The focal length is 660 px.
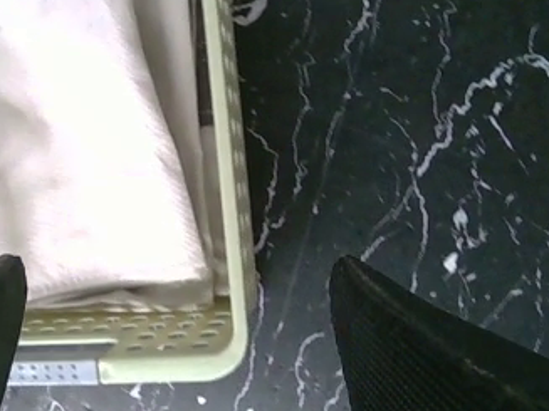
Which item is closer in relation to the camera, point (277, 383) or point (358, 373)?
point (358, 373)

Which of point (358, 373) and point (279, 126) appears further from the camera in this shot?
point (279, 126)

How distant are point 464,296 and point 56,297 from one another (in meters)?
0.198

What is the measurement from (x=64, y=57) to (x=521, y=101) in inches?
8.43

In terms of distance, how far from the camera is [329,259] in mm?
340

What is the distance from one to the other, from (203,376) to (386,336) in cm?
16.6

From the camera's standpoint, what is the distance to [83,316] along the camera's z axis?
328 millimetres

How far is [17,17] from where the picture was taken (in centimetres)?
29.5

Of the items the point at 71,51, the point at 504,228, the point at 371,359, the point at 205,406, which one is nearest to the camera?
the point at 371,359

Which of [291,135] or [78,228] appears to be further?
[291,135]

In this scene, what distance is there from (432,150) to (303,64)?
7.6 centimetres

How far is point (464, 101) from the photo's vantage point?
12.88 inches

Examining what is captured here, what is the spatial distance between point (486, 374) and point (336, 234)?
255 millimetres

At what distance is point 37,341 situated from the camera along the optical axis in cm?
30.0

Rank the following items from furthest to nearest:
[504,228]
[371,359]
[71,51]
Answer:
[504,228] → [71,51] → [371,359]

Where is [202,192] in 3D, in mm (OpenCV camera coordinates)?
(-35, -6, 312)

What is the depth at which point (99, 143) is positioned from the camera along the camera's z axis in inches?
11.59

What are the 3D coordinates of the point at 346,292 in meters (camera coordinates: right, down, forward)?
(0.014, 0.018, 0.139)

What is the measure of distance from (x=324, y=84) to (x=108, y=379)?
17.6 centimetres

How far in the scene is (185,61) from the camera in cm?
30.7

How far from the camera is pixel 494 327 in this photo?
13.01 inches

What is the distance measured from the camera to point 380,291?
0.396 ft

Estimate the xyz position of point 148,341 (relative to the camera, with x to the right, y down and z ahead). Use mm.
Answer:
(-56, 60, 291)
